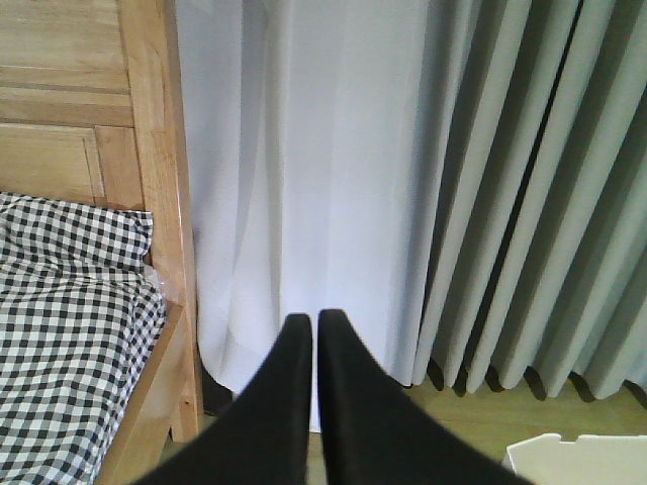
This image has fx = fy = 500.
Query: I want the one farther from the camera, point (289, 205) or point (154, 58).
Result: It would be point (289, 205).
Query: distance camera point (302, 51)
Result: Its depth is about 31.8 inches.
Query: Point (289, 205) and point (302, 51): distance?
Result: About 10.3 inches apart.
